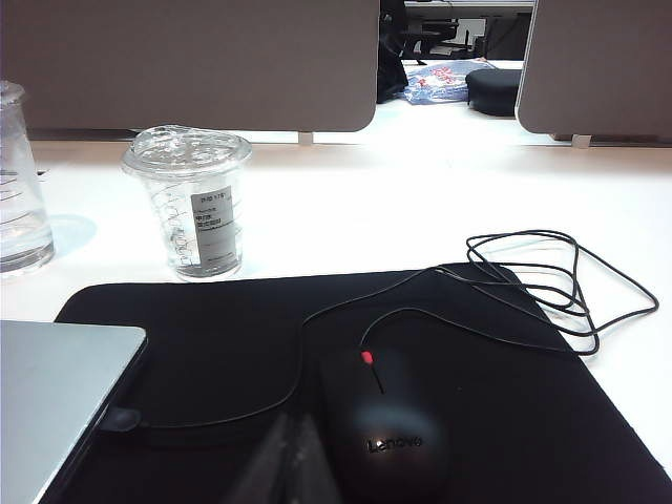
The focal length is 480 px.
Operator: How far to the side of the end effector does the black mouse lie, in inches? Reply in plain English.
Robot: Maybe 1.1 in right.
Operator: by how far is the black mouse above or below the gripper axis in the wrist cam image
(Unit: inches) Reply in plain English.
Robot: Approximately 4.7 in down.
Operator: Compute the lateral displacement of the laptop seen at (x=64, y=370) from the center of the fingertips. (Unit: inches) Reply in plain English.
Robot: That's 6.1 in left.
Operator: How far forward of the tool tip is the laptop seen at (x=64, y=370), along the tool axis, in inches? Reply in plain English.
Robot: 5.4 in in the pointing direction.
Operator: how far do the fingers have to go forward to get to the black mouse
(Unit: inches) Reply in plain English.
Robot: Roughly 3.5 in.
